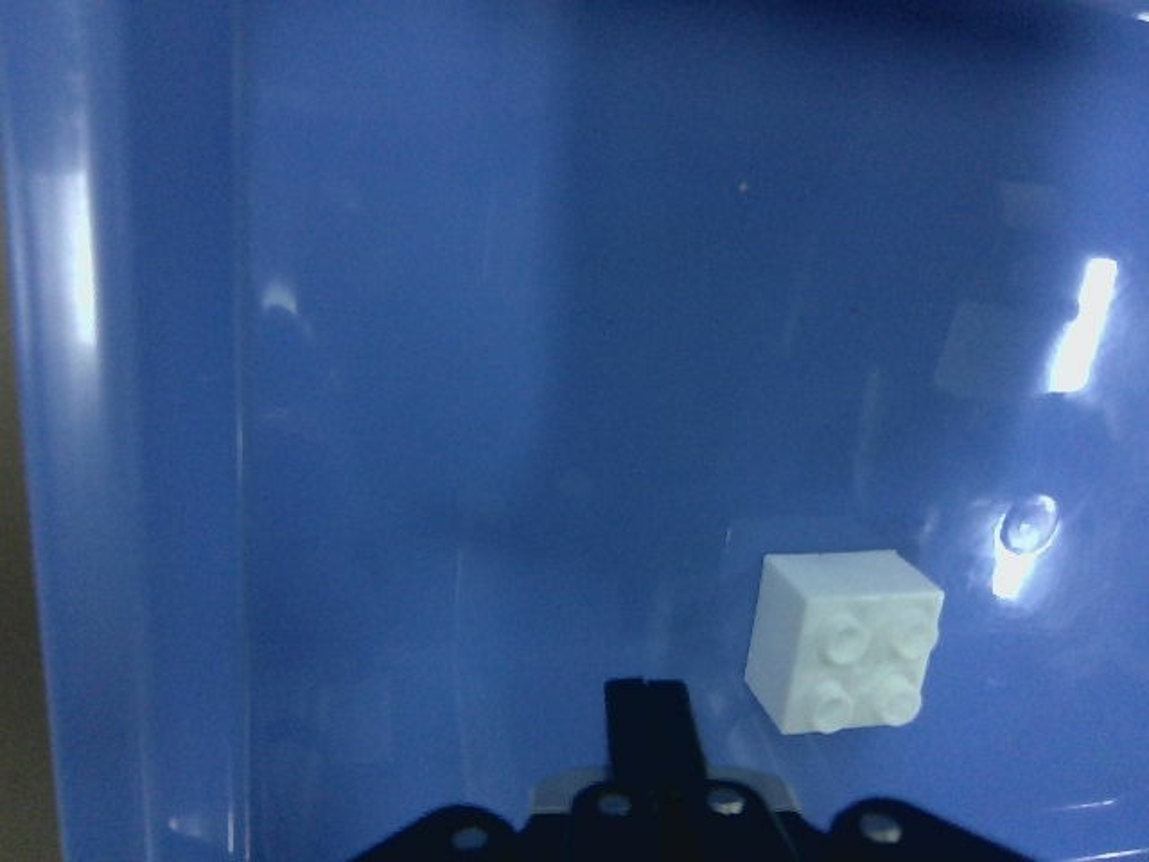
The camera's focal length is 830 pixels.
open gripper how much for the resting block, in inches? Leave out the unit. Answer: 1.5
